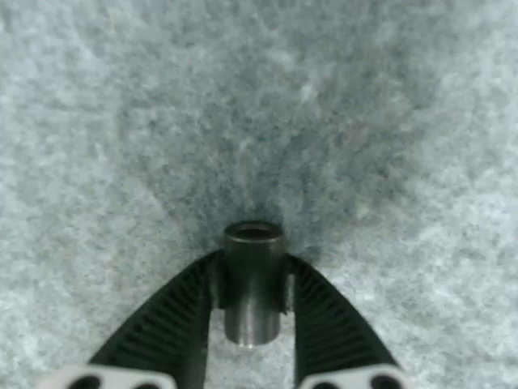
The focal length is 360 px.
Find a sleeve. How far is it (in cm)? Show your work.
Position in the image: (252, 284)
Opposite edges: (240, 221), (262, 344)
Size in pixels = sqrt((262 - 240)^2 + (344 - 221)^2) = 125 px
True size ≈ 3.6 cm
Distance from the camera = focal length * true size / size in pixels = 360 * 3.6 / 125 = 10.4 cm
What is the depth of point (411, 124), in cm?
10.9
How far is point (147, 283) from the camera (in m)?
0.117
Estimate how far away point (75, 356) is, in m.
0.121
